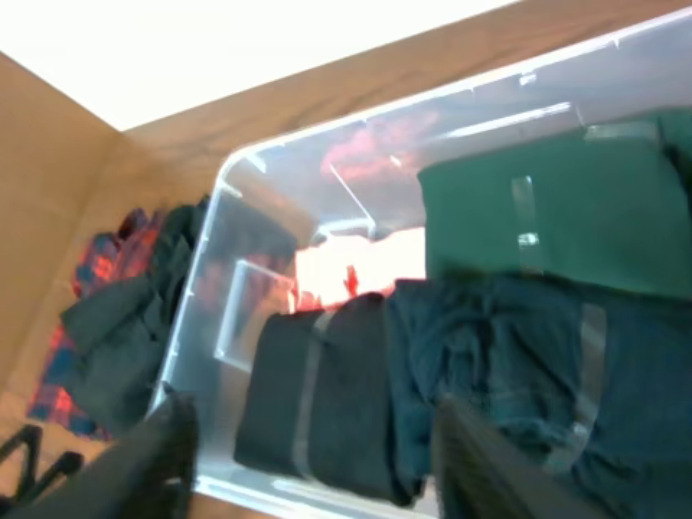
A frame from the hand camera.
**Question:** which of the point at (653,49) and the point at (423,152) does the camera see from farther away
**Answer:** point at (423,152)

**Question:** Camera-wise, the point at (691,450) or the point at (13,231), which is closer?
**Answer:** point at (691,450)

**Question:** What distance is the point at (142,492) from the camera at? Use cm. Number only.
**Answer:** 6.5

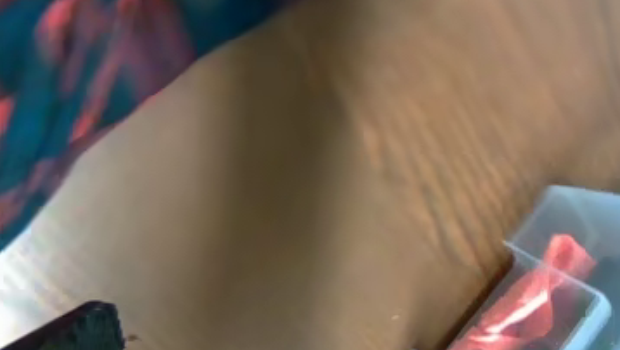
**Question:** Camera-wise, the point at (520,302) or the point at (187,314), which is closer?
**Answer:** point at (187,314)

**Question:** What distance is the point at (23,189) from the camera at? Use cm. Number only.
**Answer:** 23.0

